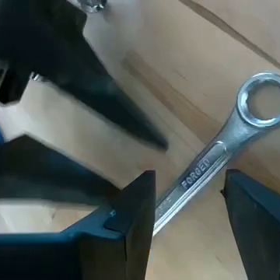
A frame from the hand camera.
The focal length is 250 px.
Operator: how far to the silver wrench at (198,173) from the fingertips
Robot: 0.4 centimetres
